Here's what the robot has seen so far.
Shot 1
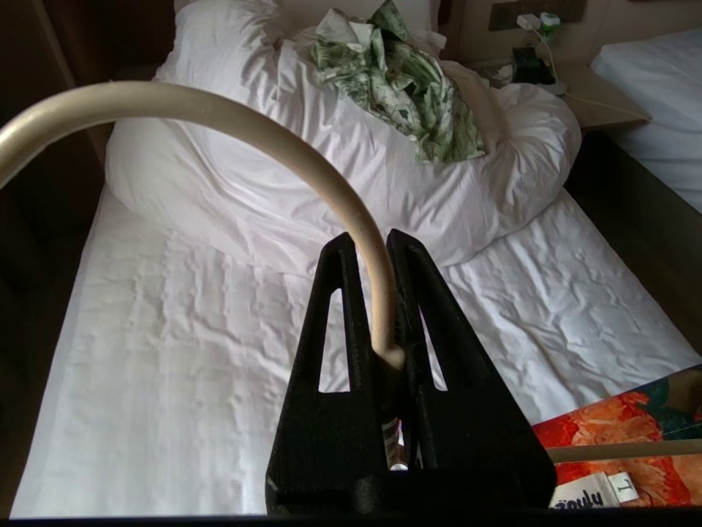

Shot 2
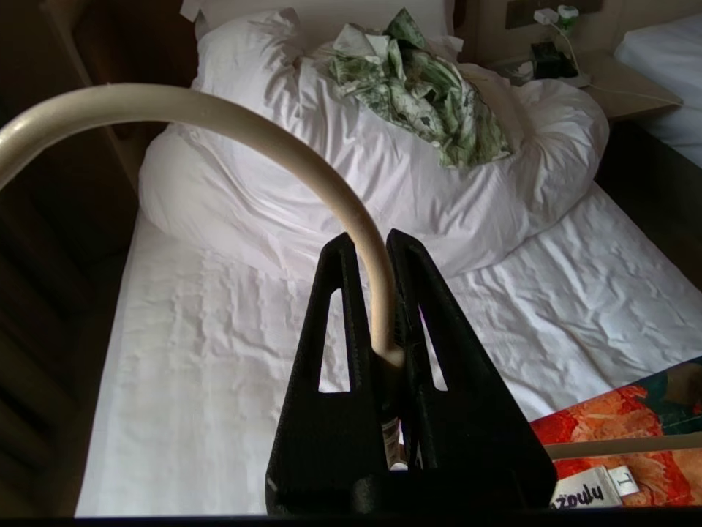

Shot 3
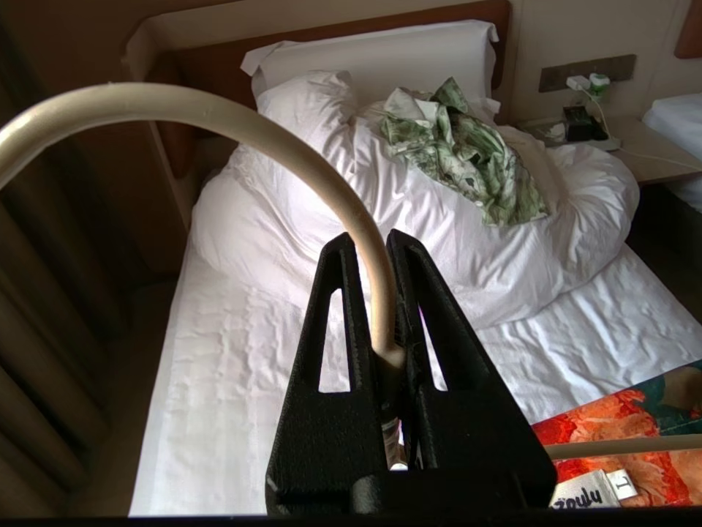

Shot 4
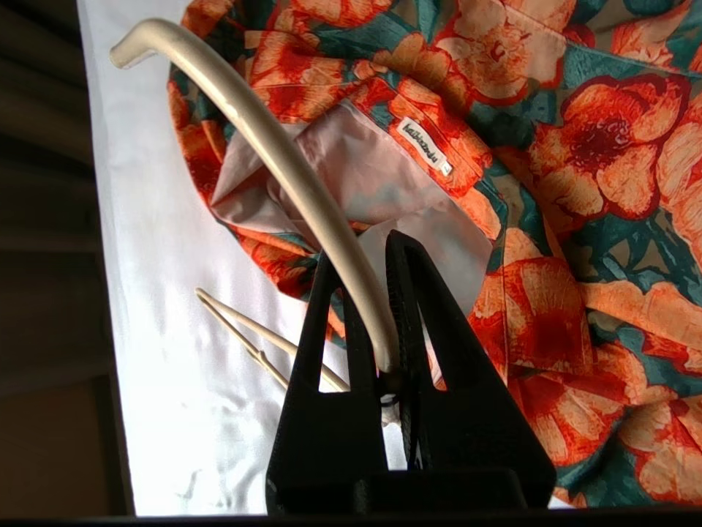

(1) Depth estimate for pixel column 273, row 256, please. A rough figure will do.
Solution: About 0.4 metres
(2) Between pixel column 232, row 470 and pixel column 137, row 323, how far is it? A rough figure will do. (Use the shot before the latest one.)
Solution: About 1.4 metres
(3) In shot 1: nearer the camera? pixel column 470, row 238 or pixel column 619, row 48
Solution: Pixel column 470, row 238
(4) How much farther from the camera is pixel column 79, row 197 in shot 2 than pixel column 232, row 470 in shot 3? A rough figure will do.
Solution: 1.1 metres
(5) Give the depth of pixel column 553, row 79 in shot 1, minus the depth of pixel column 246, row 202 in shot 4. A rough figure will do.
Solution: 1.4 metres
